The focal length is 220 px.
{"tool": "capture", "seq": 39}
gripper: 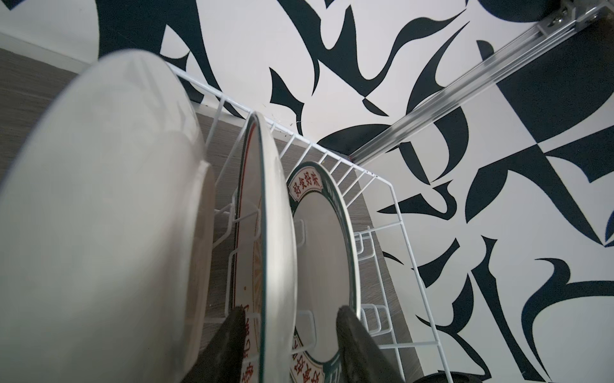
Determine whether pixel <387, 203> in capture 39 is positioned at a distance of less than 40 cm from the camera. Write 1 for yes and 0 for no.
0
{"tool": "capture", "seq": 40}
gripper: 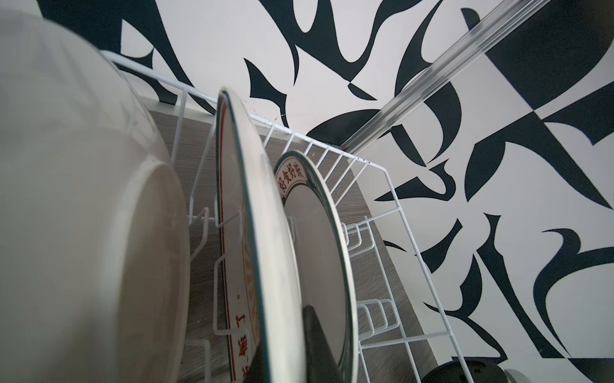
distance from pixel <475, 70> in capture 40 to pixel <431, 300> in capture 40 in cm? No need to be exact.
44
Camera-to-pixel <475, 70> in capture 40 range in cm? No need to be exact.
40
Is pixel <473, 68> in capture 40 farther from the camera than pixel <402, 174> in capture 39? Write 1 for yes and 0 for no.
0
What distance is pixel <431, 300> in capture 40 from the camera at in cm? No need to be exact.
46
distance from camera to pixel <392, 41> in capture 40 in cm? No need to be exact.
35
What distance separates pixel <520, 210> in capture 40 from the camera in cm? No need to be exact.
36
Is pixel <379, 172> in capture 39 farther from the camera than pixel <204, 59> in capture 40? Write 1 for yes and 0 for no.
1
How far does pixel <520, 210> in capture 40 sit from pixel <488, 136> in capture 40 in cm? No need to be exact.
13
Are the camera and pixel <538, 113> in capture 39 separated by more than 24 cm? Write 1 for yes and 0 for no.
1
